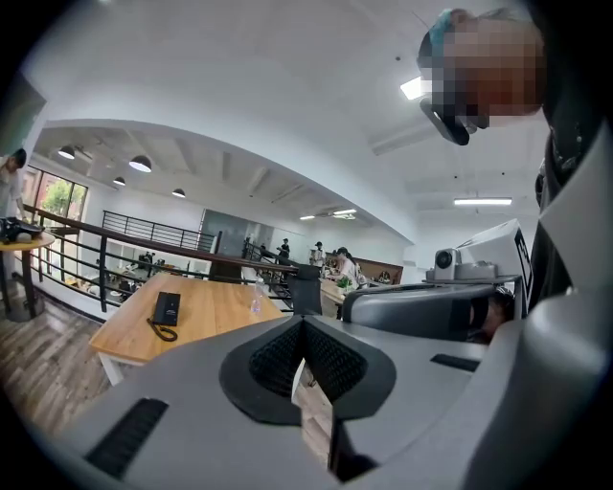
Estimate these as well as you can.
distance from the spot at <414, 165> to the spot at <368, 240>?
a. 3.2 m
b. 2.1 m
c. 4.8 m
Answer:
a.
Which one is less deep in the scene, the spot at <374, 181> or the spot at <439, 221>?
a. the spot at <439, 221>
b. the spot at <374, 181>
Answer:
b.
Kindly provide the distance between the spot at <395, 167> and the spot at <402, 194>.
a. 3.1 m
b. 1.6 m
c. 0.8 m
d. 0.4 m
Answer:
c.
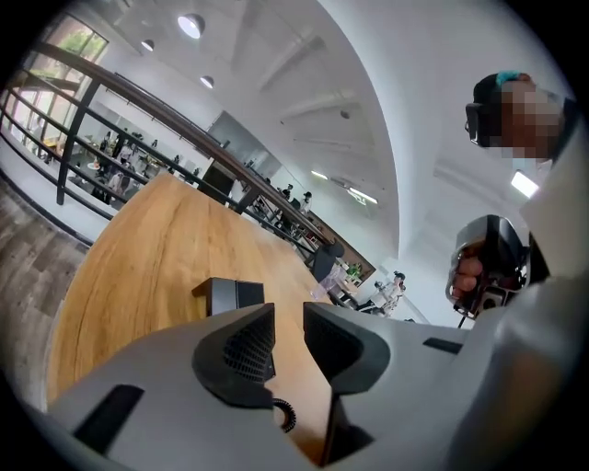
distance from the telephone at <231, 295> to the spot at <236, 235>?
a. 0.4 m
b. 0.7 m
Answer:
a.
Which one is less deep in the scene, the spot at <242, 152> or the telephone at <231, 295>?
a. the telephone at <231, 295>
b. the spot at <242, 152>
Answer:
a.
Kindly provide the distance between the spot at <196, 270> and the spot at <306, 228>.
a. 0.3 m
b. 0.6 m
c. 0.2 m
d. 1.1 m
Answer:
d.
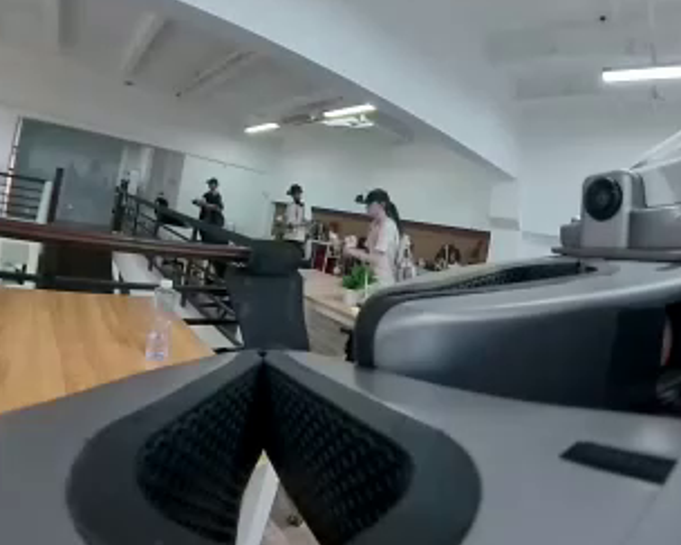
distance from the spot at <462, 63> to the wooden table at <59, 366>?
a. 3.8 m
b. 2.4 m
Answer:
a.
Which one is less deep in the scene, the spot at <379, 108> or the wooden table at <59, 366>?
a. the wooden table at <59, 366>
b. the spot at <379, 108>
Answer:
a.
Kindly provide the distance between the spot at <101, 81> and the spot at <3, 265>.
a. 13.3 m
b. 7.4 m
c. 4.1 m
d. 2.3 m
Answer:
c.
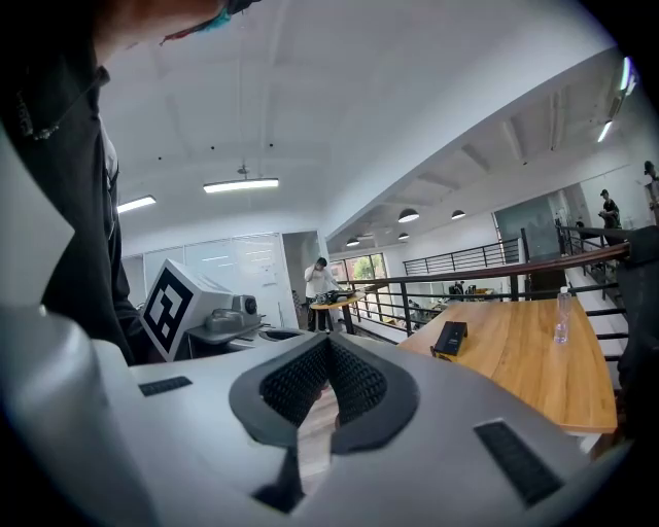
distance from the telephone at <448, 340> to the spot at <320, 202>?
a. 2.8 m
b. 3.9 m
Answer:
b.
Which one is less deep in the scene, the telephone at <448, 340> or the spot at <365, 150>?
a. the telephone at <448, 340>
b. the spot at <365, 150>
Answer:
a.
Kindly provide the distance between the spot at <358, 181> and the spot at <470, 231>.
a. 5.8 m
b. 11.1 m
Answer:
a.
